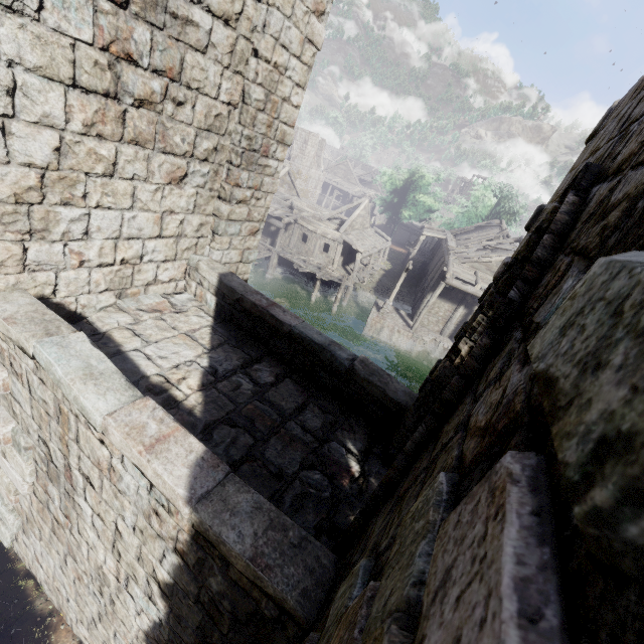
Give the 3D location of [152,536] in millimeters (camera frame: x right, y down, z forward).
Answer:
(-1672, 2119, 3176)

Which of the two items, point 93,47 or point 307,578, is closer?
point 307,578

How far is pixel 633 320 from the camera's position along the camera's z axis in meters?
0.55

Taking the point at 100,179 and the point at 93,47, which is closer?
the point at 93,47

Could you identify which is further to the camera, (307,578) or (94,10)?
(94,10)

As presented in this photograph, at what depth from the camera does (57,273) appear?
4699 mm

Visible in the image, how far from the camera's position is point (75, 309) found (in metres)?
5.20

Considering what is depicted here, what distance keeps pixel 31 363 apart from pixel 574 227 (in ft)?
16.6

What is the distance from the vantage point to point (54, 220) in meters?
4.31

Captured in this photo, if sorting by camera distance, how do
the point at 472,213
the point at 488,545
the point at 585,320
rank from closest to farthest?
the point at 488,545
the point at 585,320
the point at 472,213

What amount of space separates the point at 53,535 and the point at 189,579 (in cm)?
336

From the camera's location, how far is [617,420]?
1.48 feet

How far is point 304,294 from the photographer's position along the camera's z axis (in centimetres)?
2862

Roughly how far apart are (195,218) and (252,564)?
5620mm

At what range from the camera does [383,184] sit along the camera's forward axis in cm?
4434

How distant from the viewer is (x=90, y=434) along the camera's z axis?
3279 millimetres

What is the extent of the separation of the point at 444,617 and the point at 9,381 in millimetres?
5404

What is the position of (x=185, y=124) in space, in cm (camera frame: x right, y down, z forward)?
(-211, -306, 499)

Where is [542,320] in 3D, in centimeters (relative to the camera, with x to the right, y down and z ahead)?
(93, -1, 136)

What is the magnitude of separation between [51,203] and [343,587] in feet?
17.3

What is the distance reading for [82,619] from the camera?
519 cm

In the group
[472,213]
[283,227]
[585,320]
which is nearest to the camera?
[585,320]

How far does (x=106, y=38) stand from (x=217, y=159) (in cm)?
219
